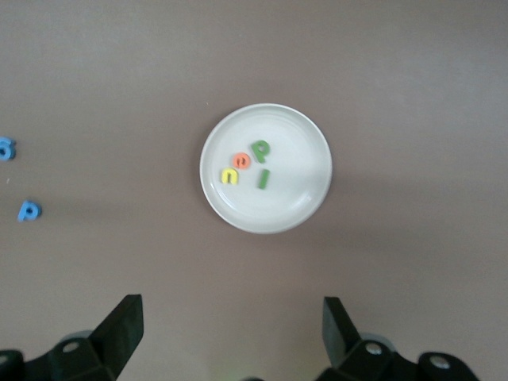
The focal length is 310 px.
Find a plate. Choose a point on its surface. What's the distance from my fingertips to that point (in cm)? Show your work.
Where the fingertips would meet: at (235, 303), depth ≈ 16.4 cm
Plate: at (265, 164), depth ≈ 48.0 cm
Forward = object depth − fingertip depth = 48.0 − 16.4 = 31.6 cm
Right of the fingertips ≈ 2.5 cm
Down from the fingertips ≈ -10.2 cm
Straight-line distance = √(forward² + right² + down²) = √(31.6² + 2.5² + (-10.2)²) = 33.3 cm
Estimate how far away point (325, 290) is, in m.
0.548
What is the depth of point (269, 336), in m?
0.568
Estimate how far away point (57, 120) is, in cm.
44.8
